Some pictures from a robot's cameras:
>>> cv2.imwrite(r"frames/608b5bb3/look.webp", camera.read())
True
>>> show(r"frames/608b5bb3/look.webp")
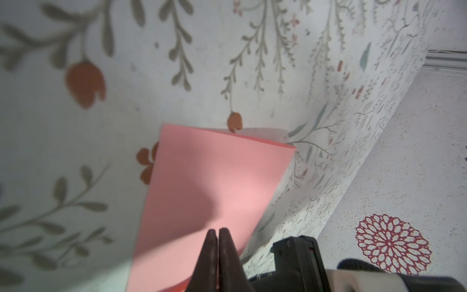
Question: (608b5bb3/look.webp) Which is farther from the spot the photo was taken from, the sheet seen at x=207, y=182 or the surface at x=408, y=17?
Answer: The surface at x=408, y=17

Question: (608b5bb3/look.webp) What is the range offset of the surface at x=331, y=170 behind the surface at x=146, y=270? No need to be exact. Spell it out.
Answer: Nineteen centimetres

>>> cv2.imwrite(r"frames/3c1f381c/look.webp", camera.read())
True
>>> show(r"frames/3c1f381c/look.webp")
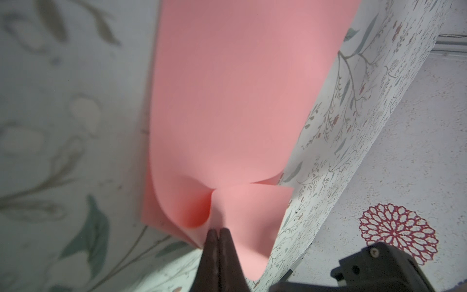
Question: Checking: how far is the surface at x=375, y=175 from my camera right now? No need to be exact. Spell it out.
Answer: Fifty-seven centimetres

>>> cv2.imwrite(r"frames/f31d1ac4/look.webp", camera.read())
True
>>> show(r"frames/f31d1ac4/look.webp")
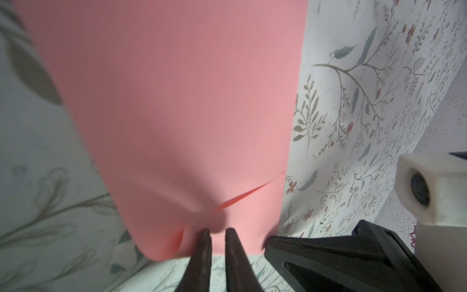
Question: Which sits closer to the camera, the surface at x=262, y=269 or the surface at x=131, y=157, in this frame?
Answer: The surface at x=131, y=157

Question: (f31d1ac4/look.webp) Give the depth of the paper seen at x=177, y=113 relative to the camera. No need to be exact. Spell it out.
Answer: Six centimetres

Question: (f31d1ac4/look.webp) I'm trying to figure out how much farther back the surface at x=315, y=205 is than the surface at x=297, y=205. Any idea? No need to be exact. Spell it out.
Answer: Three centimetres

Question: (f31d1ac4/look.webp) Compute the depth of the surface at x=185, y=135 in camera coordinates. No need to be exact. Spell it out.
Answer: Seven centimetres

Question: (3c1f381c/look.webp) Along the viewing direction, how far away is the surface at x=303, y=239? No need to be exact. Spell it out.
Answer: Forty-one centimetres

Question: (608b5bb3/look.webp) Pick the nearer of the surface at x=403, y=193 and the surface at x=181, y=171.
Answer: The surface at x=181, y=171

